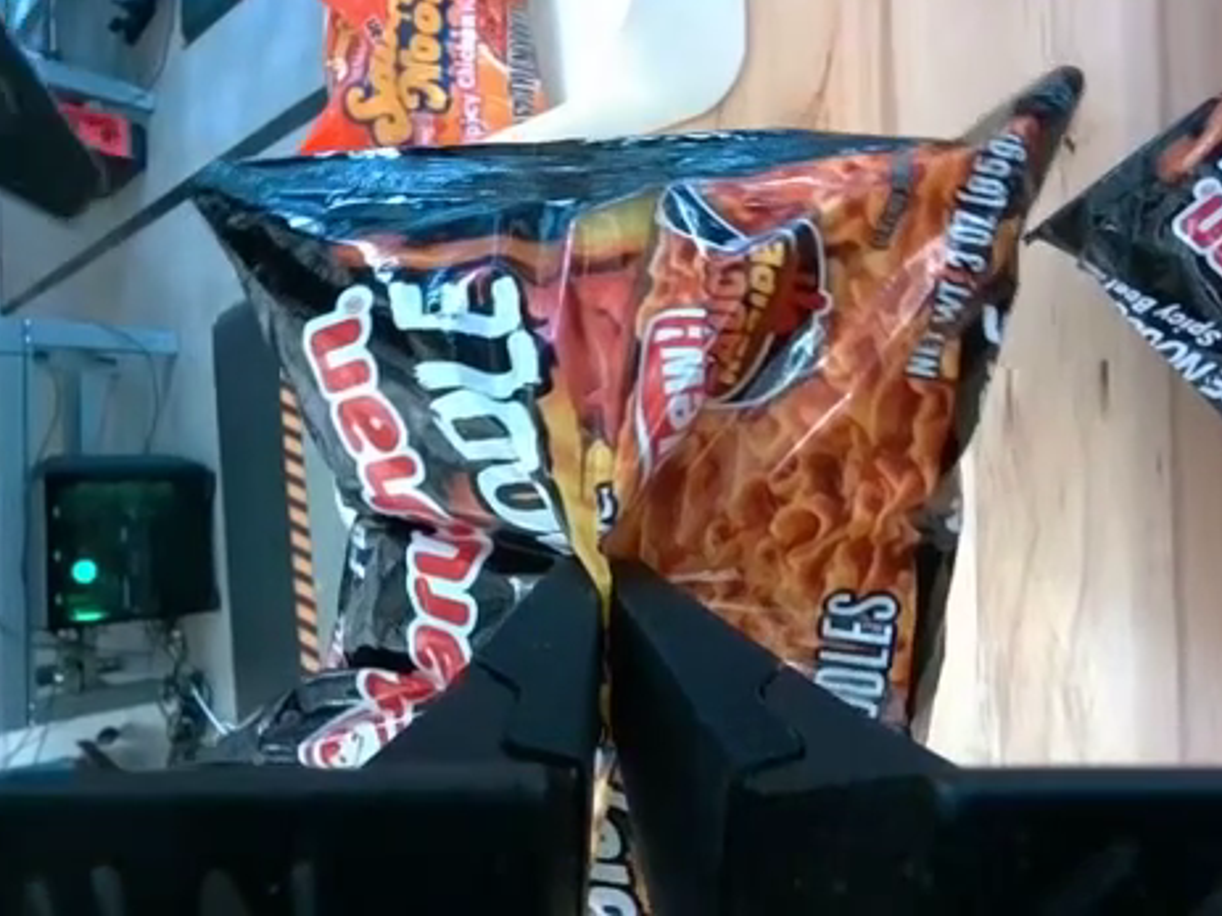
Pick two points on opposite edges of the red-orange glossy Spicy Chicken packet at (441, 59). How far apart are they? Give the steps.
Real size ≈ 10.0 cm
Edges: (325, 59), (534, 59)
Apparent size = 534 − 325 = 209 px
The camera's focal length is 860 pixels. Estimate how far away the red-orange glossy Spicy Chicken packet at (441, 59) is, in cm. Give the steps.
Depth = focal length × real size ÷ apparent size = 860 × 10.0 ÷ 209 = 41.1 cm
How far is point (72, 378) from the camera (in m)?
2.313
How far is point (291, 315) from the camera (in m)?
0.114
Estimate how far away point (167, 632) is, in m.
2.514
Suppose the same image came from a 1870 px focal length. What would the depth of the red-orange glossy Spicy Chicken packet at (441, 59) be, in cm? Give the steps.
Depth = focal length × real size ÷ apparent size = 1870 × 10.0 ÷ 209 = 89.5 cm
